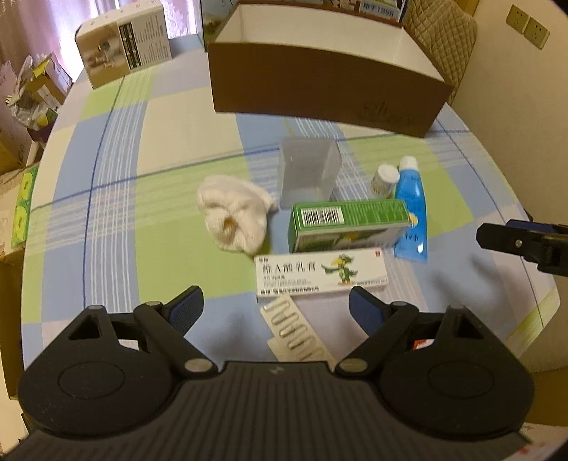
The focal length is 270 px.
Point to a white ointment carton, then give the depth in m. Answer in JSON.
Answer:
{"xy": [319, 275], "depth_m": 0.239}

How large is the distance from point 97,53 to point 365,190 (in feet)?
1.796

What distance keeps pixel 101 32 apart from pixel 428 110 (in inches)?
23.18

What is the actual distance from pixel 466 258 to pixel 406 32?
0.451m

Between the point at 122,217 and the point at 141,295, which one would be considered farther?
the point at 122,217

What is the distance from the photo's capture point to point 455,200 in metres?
0.327

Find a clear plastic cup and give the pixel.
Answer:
(307, 176)

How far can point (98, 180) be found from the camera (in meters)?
0.307

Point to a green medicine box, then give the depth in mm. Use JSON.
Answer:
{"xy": [349, 222], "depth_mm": 233}

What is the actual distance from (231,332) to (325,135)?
28.9 cm

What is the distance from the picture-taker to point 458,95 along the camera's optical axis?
0.826 meters

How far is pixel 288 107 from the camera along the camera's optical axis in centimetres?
36.1

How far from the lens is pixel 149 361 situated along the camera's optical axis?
0.186 ft

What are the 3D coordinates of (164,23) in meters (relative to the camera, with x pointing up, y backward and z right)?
(0.393, -0.368, -0.220)

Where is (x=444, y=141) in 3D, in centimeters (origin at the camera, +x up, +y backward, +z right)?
(15.1, -38.9, 30.0)

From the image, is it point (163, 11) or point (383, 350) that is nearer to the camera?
point (383, 350)

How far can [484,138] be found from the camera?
771mm

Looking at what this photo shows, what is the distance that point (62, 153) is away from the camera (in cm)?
32.7

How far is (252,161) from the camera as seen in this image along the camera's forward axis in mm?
334

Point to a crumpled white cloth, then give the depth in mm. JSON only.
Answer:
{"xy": [232, 220], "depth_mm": 247}

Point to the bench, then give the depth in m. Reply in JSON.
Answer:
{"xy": [117, 199], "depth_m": 0.296}

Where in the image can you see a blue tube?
(411, 213)

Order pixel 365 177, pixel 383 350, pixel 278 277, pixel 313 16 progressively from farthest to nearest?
pixel 313 16
pixel 365 177
pixel 278 277
pixel 383 350
